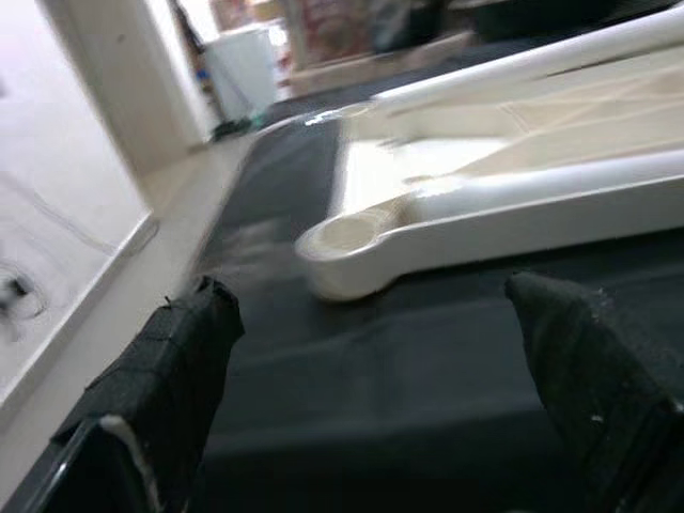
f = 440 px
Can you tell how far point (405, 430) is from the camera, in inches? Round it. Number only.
8
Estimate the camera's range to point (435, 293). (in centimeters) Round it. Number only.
26
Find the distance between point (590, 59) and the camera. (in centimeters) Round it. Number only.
46
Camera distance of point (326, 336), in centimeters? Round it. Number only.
26
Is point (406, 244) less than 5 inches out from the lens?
nope
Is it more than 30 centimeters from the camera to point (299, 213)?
yep
